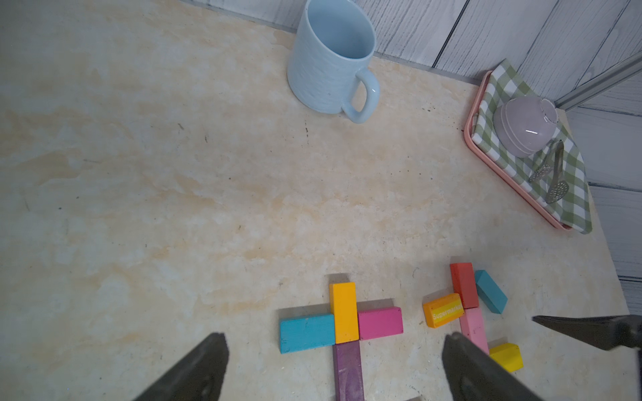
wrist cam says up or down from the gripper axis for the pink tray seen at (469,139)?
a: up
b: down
a
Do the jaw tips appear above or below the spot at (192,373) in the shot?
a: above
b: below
a
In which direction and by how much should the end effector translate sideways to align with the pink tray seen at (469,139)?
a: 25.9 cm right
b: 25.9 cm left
a
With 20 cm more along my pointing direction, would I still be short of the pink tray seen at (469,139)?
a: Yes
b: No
a
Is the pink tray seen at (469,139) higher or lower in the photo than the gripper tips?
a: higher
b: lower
a
